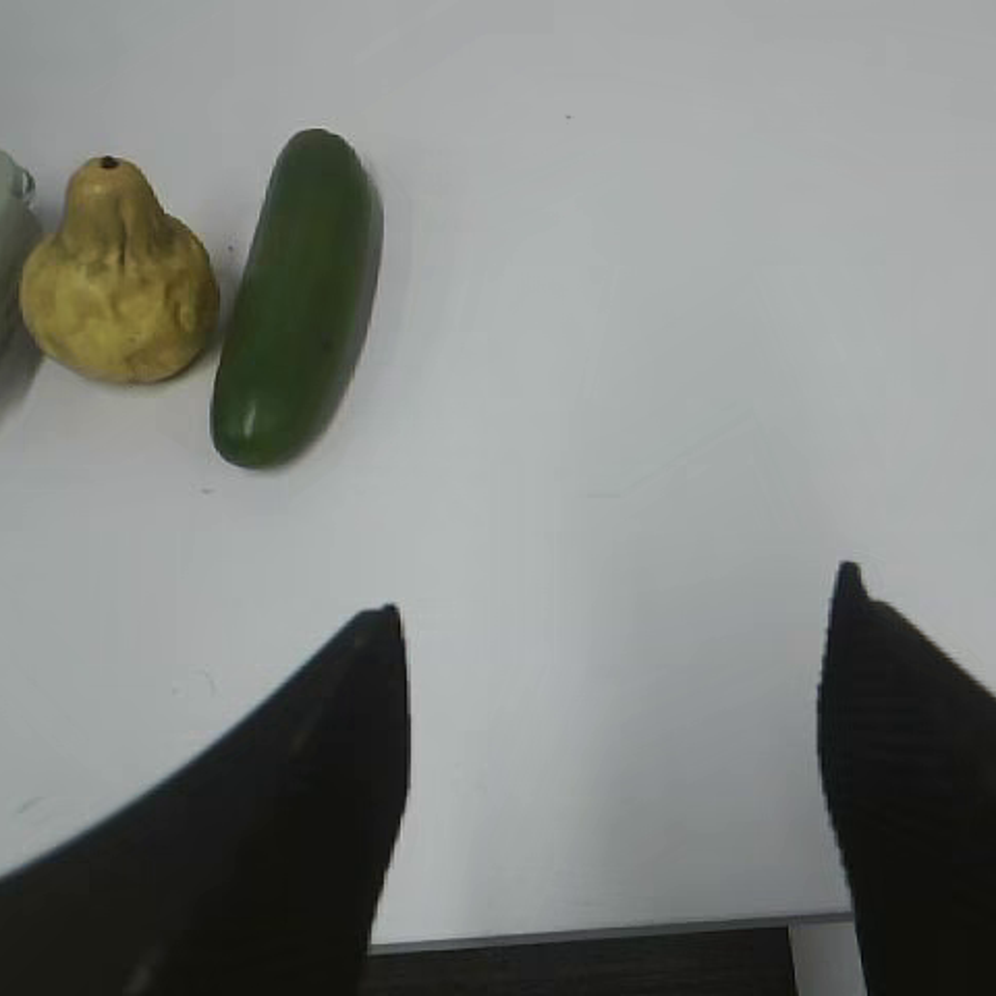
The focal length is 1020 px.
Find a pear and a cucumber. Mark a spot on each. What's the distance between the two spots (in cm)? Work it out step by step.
Pear: pixel (117, 281), depth ~ 38.4 cm
Cucumber: pixel (299, 297), depth ~ 40.1 cm
Difference in the image plane ~ 6.2 cm
Depth difference = 40.1 - 38.4 = 1.7 cm
Total distance = sqrt(difference in the image plane**2 + depth difference**2) = sqrt(6.2**2 + 1.7**2) = 6.4 cm
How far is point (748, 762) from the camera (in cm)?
32.8
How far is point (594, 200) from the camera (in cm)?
48.0
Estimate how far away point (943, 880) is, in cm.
8.6
